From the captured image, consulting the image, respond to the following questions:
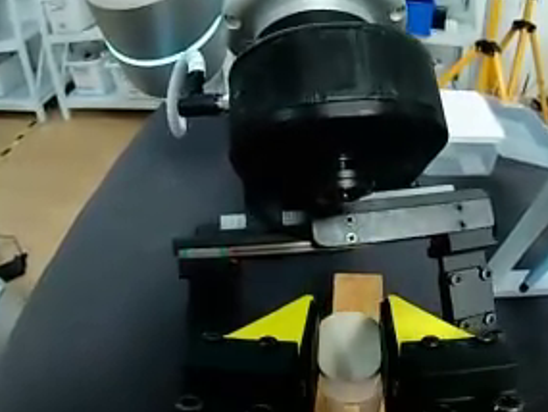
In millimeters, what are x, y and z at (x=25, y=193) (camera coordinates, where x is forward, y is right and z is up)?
(1783, -1270, 18)

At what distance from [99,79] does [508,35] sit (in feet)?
7.32

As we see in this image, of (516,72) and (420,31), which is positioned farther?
(516,72)

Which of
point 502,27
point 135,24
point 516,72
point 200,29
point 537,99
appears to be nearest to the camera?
point 135,24

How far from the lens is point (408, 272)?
1.284 ft

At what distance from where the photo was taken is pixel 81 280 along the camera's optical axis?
0.41 metres

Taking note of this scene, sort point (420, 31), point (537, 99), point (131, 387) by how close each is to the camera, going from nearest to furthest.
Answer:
point (131, 387) → point (420, 31) → point (537, 99)

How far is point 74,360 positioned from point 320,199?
33.0 cm

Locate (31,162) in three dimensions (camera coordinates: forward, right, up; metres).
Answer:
(1.978, -1.374, 0.188)

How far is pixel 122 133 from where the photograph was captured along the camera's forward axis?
2091mm

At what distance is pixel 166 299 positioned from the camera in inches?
15.54

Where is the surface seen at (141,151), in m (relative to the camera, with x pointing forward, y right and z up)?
(0.594, -0.204, 0.078)

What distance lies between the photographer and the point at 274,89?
0.10m

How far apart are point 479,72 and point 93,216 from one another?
5.463ft

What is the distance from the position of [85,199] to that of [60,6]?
103.4 cm

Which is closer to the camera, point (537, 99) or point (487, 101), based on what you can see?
point (487, 101)

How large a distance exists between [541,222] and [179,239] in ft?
0.92

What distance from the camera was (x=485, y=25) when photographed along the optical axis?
141.4 cm

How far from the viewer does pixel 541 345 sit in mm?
300

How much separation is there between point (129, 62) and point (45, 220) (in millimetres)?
1665

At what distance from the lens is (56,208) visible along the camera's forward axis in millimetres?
1686

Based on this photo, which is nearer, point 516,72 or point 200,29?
point 200,29

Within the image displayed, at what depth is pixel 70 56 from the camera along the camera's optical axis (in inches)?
87.10
